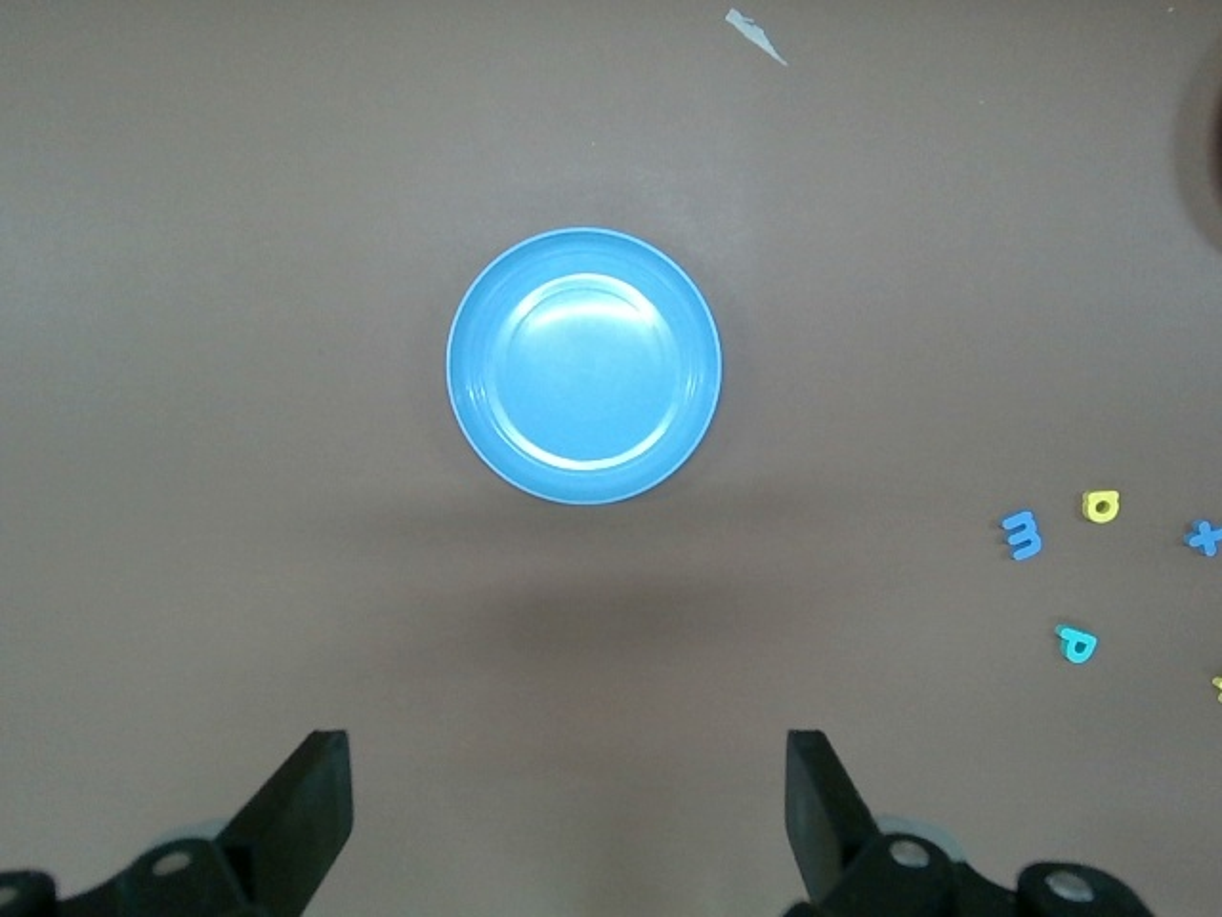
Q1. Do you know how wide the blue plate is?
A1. Probably around 19.7 centimetres.

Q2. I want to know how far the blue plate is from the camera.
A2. Approximately 54.8 centimetres.

